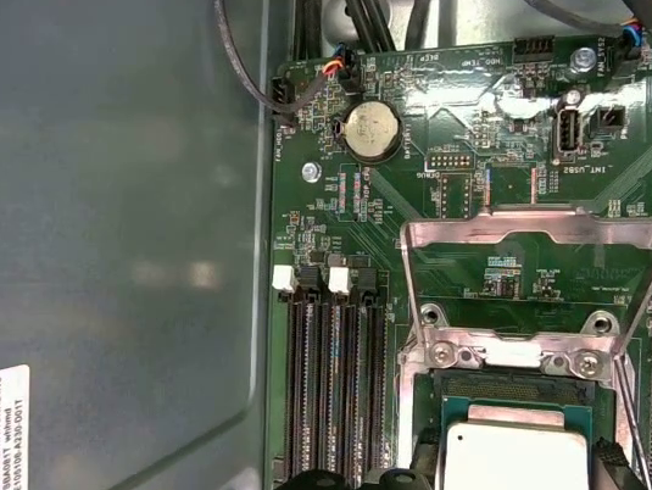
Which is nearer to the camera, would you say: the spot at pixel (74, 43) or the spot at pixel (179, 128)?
the spot at pixel (74, 43)
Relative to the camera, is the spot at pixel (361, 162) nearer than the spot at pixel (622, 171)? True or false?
false
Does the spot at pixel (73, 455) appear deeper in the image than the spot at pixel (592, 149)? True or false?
false
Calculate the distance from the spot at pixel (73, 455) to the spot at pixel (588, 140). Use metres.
roughly 0.149m
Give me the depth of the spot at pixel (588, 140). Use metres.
roughly 0.136m
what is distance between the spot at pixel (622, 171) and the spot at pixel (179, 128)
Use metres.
roughly 0.121m
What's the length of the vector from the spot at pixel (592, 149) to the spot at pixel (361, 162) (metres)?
roughly 0.068m
